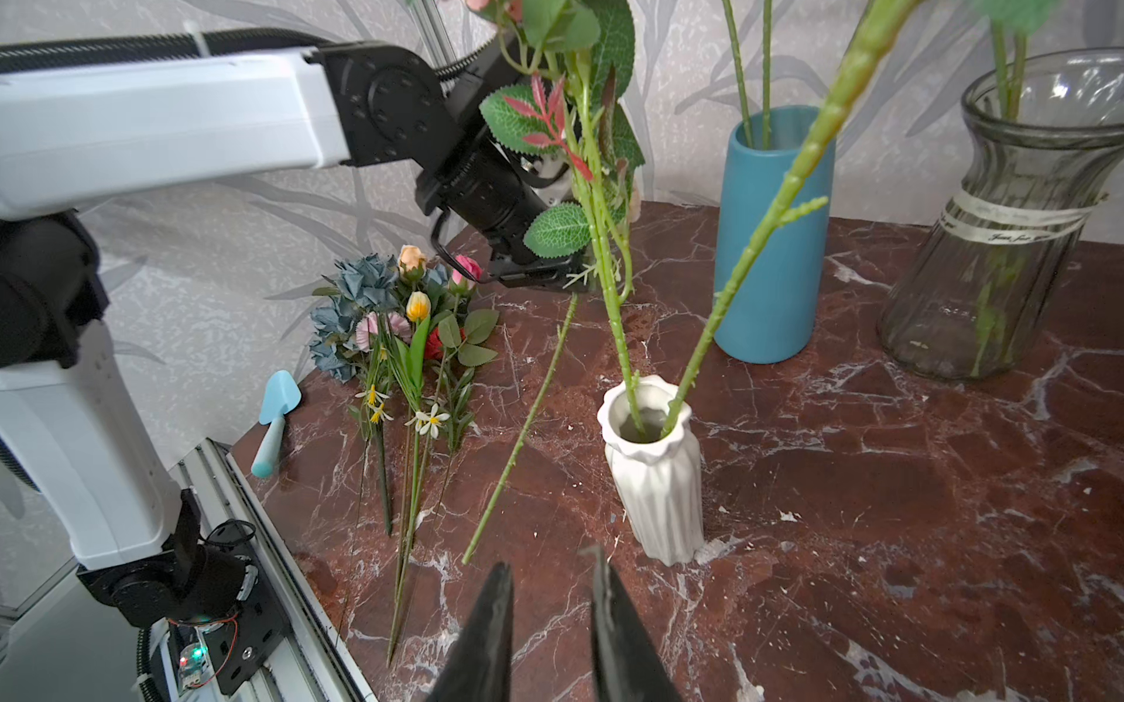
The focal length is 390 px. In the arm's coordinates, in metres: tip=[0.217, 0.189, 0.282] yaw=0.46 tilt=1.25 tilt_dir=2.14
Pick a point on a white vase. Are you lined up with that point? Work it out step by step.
White vase: pixel (657, 471)
Where the gripper would land if it went straight down: (671, 701)
Error right in the picture ≈ 0.025 m (measured in the arm's xy plane; from this camera angle, the point appears left of the landing spot)
Error up in the picture ≈ 0.082 m
Picture right, in the arm's axes = (cos(yaw), sin(yaw)) = (cos(0.46), sin(0.46)) = (0.896, 0.444)
Picture up, in the arm's axes = (-sin(yaw), cos(yaw)) = (-0.444, 0.896)
Move = error right * picture right + error up * picture up = 0.025 * (0.896, 0.444) + 0.082 * (-0.444, 0.896) = (-0.014, 0.085) m
Goal = tip + move = (0.217, 0.189) + (-0.014, 0.085) = (0.203, 0.274) m
Length of the move = sqrt((-0.014)^2 + 0.085^2) = 0.086 m
Lined up (within 0.02 m)? 0.086 >= 0.02, so no
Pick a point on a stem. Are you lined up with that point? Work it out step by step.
Stem: pixel (533, 413)
Where the gripper would land if it went straight down: (671, 701)
Error right in the picture ≈ -0.112 m
Error up in the picture ≈ 0.252 m
Picture right, in the arm's axes = (cos(yaw), sin(yaw)) = (cos(0.46), sin(0.46)) = (0.896, 0.444)
Picture up, in the arm's axes = (-sin(yaw), cos(yaw)) = (-0.444, 0.896)
Move = error right * picture right + error up * picture up = -0.112 * (0.896, 0.444) + 0.252 * (-0.444, 0.896) = (-0.212, 0.176) m
Goal = tip + move = (0.217, 0.189) + (-0.212, 0.176) = (0.005, 0.365) m
Length of the move = sqrt((-0.212)^2 + 0.176^2) = 0.276 m
Lined up (within 0.02 m)? 0.276 >= 0.02, so no
